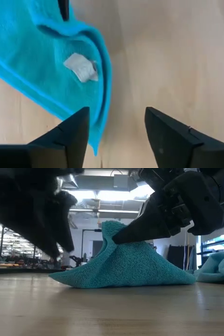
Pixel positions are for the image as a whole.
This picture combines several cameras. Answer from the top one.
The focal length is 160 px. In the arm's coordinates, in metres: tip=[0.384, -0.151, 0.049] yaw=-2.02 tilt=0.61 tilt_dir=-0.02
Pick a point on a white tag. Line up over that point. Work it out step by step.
White tag: pixel (81, 68)
Spot straight below the gripper: (127, 118)
Error right in the picture ~ -0.040 m
Error up in the picture ~ 0.050 m
Picture right, in the arm's axes = (cos(yaw), sin(yaw)) = (cos(-2.02), sin(-2.02)) = (-0.434, -0.901)
Picture up, in the arm's axes = (-sin(yaw), cos(yaw)) = (0.901, -0.434)
Move = error right * picture right + error up * picture up = -0.040 * (-0.434, -0.901) + 0.050 * (0.901, -0.434) = (0.062, 0.014) m
New position = tip + move = (0.384, -0.151) + (0.062, 0.014) = (0.446, -0.137) m
Length of the move = sqrt(0.062**2 + 0.014**2) = 0.064 m
Lined up before the move (within 0.02 m)? 0.064 >= 0.02, so no
